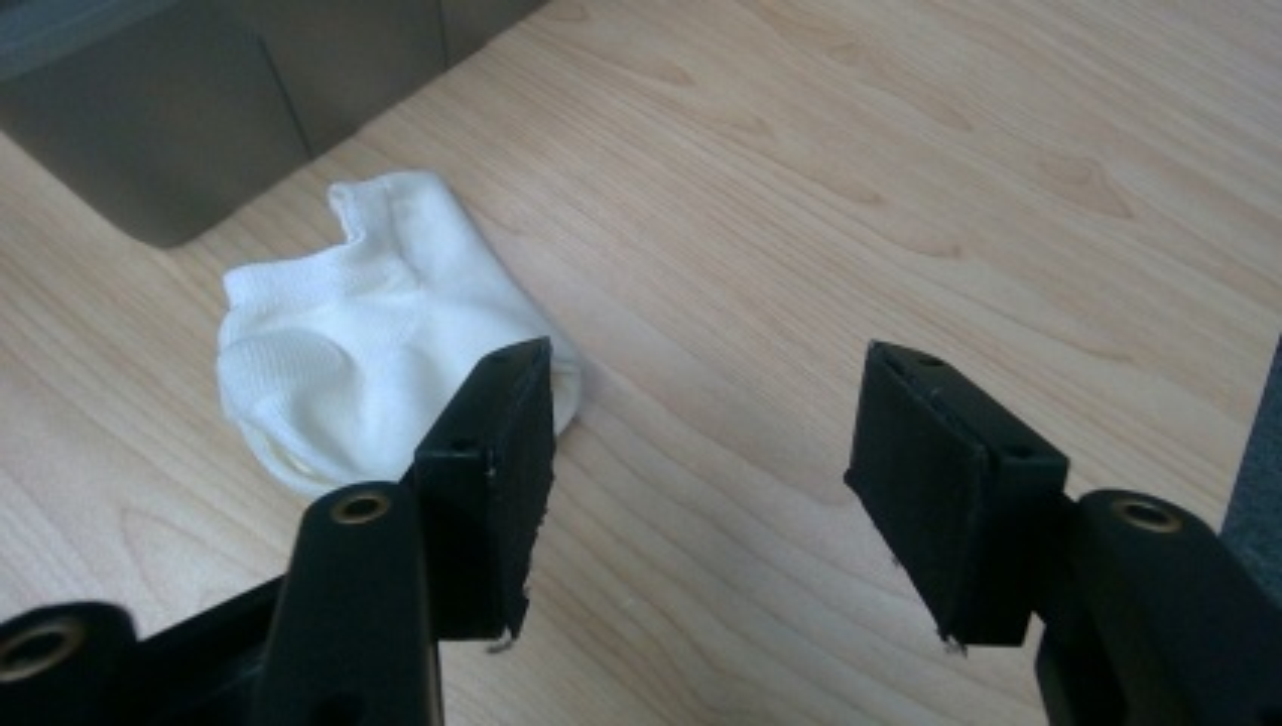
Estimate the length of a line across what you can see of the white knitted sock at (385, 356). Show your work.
Actual size ~ 7.9 cm
Opposite edges: (258, 457), (500, 266)
Apparent size = sqrt((500 - 258)**2 + (457 - 266)**2) = 308 px
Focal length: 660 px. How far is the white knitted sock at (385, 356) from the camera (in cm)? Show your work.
Depth = focal length * actual size / apparent size = 660 * 7.9 / 308 = 16.9 cm
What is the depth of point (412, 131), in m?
0.23
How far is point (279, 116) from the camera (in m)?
0.19
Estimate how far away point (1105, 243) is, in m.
0.25
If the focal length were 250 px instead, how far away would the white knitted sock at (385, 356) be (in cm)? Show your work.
Depth = focal length * actual size / apparent size = 250 * 7.9 / 308 = 6.4 cm
